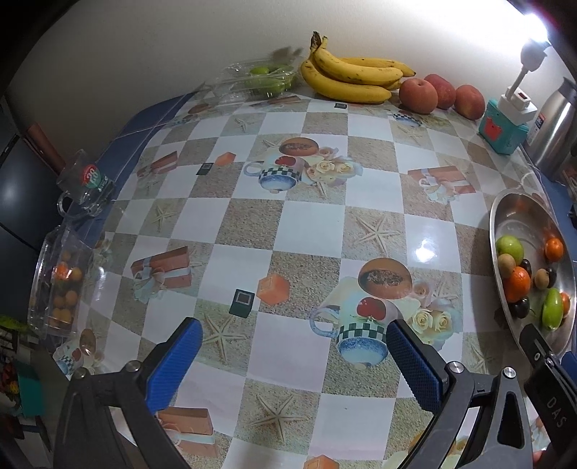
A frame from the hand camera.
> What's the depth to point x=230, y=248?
Approximately 22.1 cm
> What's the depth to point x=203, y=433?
Approximately 14.5 cm
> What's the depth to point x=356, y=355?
Approximately 16.5 cm
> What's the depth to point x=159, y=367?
Approximately 6.4 cm
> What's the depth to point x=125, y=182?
Approximately 30.9 cm
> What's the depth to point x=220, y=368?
Approximately 17.3 cm
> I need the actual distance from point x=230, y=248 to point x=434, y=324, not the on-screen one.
Approximately 21.2 cm
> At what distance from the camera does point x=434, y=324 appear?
Approximately 16.4 cm
